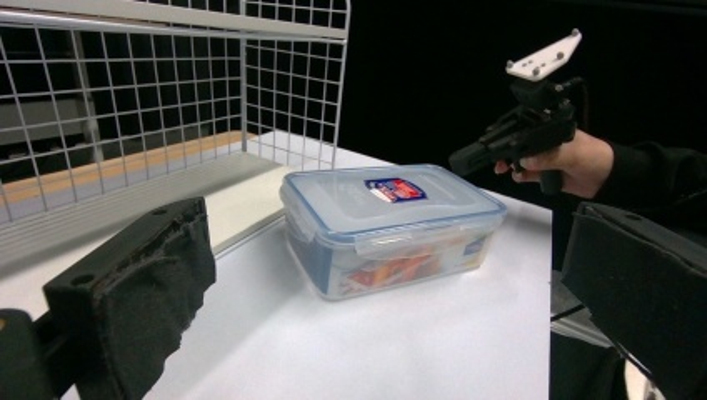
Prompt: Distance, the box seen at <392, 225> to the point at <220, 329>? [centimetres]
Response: Close to 14.6 centimetres.

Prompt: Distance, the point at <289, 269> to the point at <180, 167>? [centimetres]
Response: Close to 26.9 centimetres.

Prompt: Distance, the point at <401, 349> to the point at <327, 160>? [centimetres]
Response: Close to 39.1 centimetres.

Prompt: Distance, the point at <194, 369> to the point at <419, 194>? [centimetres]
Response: Close to 22.9 centimetres.

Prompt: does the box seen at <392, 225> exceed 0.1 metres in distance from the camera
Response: yep

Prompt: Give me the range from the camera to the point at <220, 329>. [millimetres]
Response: Roughly 255 millimetres from the viewpoint.

